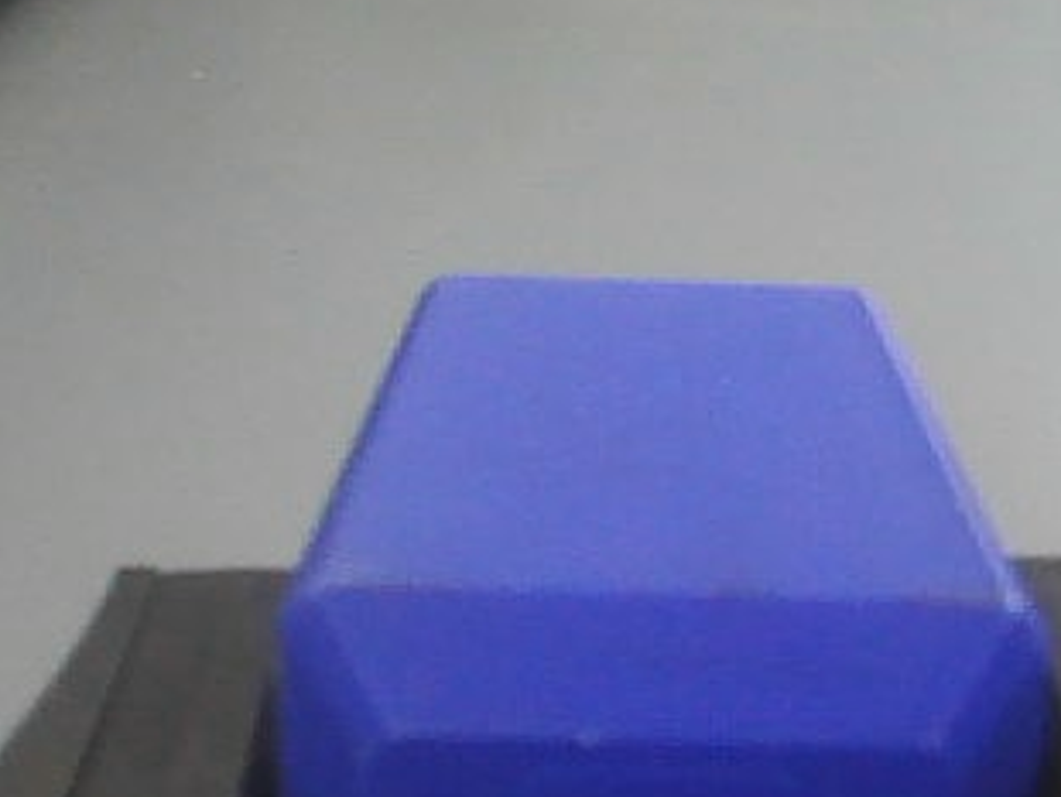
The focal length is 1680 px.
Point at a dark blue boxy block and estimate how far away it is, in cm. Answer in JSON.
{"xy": [665, 648], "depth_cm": 8.8}
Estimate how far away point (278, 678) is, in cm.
9.2
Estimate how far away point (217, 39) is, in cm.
232.6
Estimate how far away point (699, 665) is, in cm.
8.7
